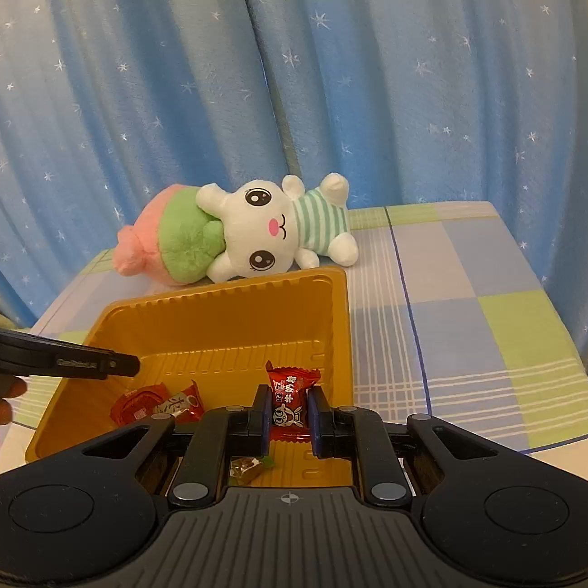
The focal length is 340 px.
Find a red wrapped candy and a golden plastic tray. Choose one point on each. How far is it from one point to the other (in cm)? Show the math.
Red wrapped candy: at (290, 400), depth ≈ 13.6 cm
Golden plastic tray: at (217, 308), depth ≈ 32.9 cm
Gap across the image ≈ 8.2 cm
Depth gap = 32.9 - 13.6 = 19.3 cm
Distance = √(gap across the image² + depth gap²) = √(8.2² + 19.3²) = 21.0 cm
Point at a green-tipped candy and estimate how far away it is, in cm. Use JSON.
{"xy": [247, 466], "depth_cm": 23.2}
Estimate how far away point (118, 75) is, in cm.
45.8
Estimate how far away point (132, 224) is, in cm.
68.7
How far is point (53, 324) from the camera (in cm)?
50.5
